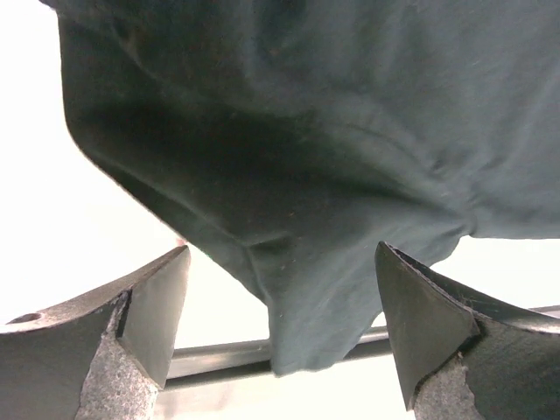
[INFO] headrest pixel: Not in the image
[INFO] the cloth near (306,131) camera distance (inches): 5.5
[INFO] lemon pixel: Not in this picture
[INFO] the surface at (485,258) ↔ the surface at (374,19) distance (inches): 8.2
